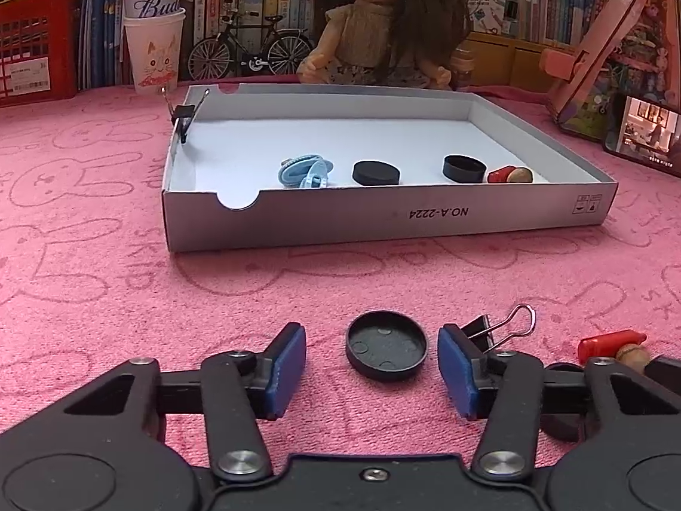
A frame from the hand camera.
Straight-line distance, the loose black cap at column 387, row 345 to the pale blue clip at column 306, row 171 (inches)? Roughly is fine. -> around 6 inches
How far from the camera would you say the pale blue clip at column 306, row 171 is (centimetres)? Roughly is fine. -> around 29 centimetres
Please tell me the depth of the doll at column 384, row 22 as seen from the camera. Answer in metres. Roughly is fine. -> around 0.49 metres
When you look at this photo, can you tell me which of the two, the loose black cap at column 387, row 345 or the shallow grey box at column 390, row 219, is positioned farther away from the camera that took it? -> the shallow grey box
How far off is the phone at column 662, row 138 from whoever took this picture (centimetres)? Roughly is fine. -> around 46 centimetres
